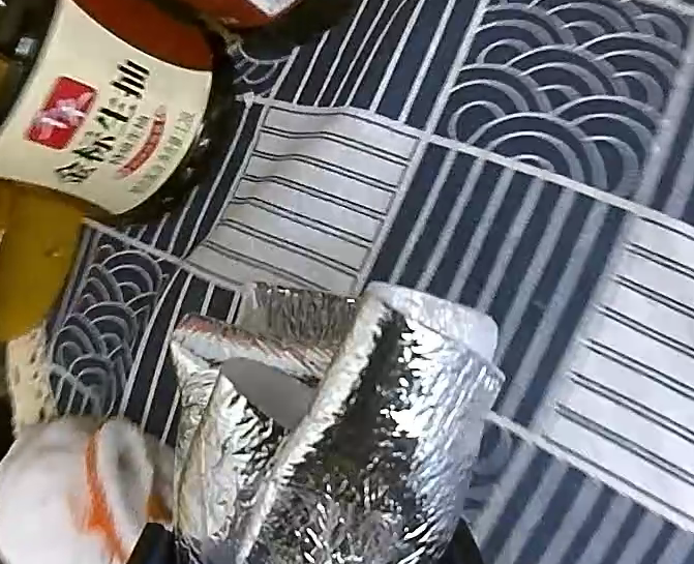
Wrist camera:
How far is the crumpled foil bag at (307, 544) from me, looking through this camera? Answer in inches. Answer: It's about 3.5 inches away.
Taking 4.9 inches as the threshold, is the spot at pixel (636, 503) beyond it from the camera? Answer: yes
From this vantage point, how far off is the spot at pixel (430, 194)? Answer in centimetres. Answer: Somewhere near 20.9 centimetres.
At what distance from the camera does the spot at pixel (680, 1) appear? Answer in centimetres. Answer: Roughly 17.5 centimetres from the viewpoint.
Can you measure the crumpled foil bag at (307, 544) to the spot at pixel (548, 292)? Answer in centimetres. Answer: Best guess: 12.1 centimetres.
